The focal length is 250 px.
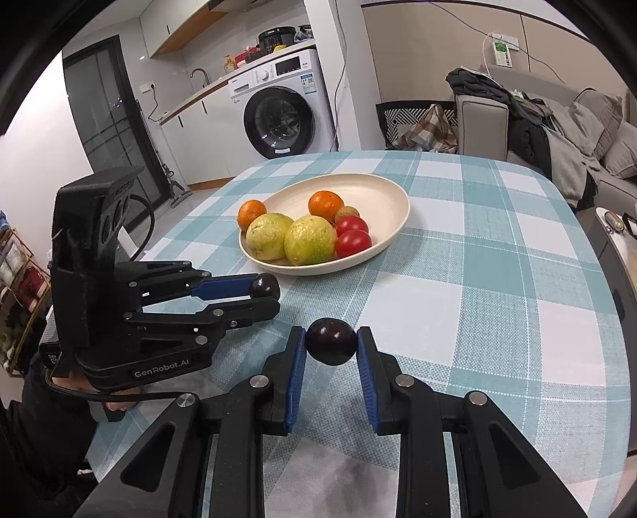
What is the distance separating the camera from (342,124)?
1.125m

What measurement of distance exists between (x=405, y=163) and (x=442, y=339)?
1.117 ft

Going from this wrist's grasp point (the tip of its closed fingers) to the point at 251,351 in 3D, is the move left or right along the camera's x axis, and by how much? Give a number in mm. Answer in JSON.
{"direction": "left", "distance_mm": 65}

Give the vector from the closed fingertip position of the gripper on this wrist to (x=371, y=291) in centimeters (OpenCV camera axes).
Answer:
(3.4, -2.3, 7.6)

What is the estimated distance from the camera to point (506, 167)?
0.328m

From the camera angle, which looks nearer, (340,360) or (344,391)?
(340,360)

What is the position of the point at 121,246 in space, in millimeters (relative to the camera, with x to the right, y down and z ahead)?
(-1406, -196, 1185)

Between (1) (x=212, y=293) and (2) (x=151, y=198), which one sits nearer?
(1) (x=212, y=293)

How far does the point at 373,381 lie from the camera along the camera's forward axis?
7.8 centimetres

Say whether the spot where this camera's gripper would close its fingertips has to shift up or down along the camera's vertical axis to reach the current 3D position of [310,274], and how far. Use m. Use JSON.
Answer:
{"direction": "up", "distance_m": 0.037}

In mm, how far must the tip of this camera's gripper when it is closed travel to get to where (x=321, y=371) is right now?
46

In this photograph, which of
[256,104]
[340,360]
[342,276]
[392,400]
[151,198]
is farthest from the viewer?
[151,198]

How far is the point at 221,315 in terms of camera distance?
0.136 metres

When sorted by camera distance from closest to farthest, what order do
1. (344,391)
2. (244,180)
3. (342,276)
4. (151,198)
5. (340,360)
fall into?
(340,360) < (344,391) < (342,276) < (244,180) < (151,198)

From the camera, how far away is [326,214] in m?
0.264

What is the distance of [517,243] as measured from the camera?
0.204m

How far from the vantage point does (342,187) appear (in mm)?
330

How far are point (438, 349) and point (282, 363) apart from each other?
0.380 ft

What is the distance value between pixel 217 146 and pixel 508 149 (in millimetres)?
1891

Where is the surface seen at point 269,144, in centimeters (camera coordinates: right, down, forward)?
(-37.0, -79.9, 130.4)

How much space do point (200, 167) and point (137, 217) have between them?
0.811 m

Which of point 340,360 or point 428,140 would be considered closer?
point 340,360

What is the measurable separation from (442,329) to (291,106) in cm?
146.0

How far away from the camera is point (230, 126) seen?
1371mm

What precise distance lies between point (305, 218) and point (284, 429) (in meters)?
0.180

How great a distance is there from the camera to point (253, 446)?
4.9 centimetres

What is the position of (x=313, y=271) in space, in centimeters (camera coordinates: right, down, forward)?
(-1.4, -0.3, 20.7)
